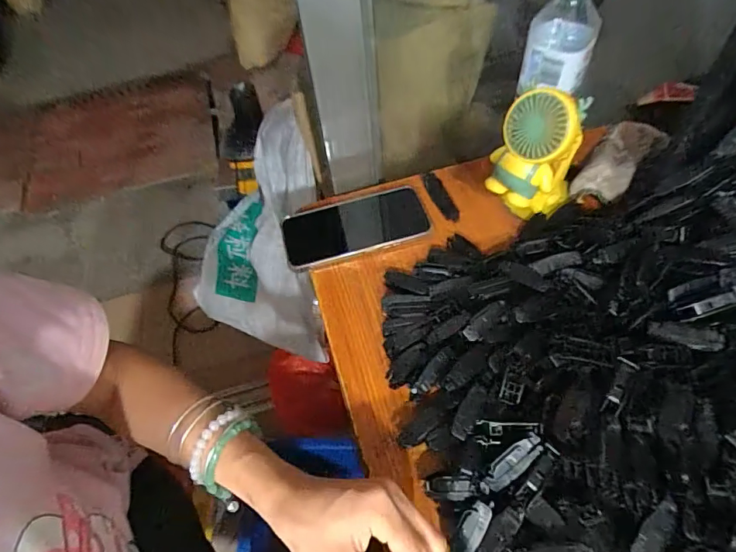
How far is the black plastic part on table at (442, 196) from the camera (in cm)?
53.2
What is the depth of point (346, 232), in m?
0.504
